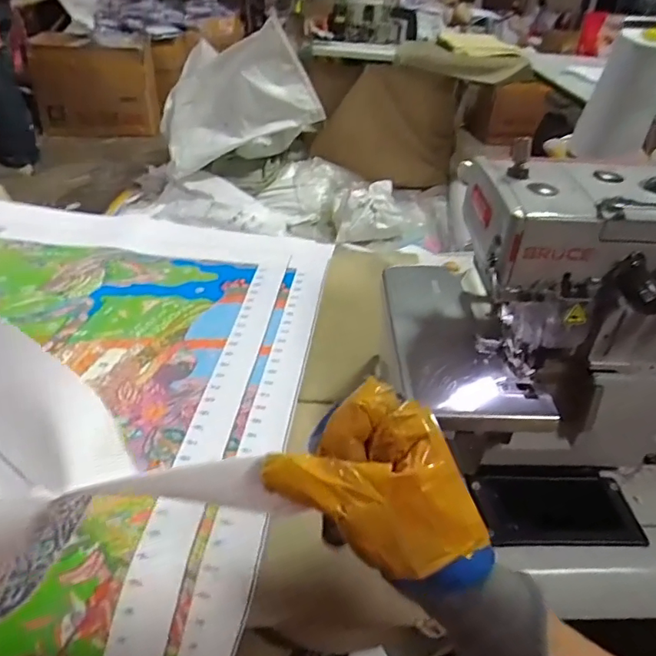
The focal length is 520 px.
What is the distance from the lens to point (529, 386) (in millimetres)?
404

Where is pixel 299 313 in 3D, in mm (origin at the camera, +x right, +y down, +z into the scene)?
(-36, -19, 654)

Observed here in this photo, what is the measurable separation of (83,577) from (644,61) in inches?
32.11

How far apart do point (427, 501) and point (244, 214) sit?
2499mm

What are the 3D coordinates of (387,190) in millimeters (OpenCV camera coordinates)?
(312, -722, 2716)

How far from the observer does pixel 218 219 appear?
2.535 m

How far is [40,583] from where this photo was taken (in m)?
0.376

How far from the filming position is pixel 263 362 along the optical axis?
0.574 metres

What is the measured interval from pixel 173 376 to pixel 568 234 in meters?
0.395

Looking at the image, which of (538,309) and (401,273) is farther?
(401,273)

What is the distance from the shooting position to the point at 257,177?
2733mm

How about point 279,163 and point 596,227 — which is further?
point 279,163

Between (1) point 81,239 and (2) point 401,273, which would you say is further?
(1) point 81,239

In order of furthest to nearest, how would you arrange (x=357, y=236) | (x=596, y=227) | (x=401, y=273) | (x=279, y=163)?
(x=279, y=163) > (x=357, y=236) > (x=401, y=273) > (x=596, y=227)

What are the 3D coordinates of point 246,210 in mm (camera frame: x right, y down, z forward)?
(-417, -598, 2671)

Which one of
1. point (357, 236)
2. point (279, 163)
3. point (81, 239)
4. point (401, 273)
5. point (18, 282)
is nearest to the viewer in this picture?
point (401, 273)

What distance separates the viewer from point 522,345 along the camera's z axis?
40.9cm

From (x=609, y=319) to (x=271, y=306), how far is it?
1.279 ft

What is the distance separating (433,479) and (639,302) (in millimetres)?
241

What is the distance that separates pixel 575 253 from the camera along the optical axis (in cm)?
37.6

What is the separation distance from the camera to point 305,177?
2859 mm

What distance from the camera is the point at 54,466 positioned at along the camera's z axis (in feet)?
0.889

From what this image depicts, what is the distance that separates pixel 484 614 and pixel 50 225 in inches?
34.12
